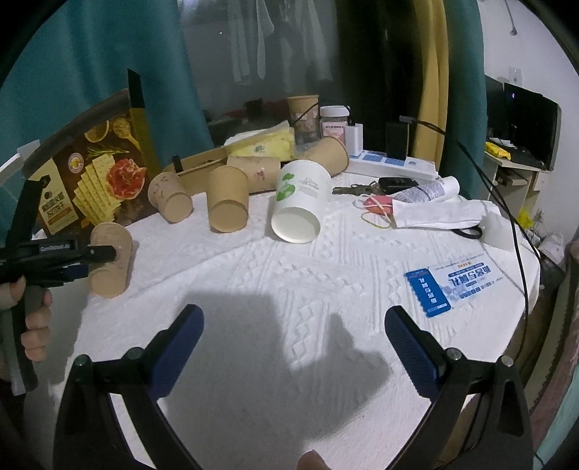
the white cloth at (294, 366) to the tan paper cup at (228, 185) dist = 0.229 m
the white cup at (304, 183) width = 0.054 m
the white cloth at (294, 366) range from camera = 0.146 m
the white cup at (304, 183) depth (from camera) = 0.238 m
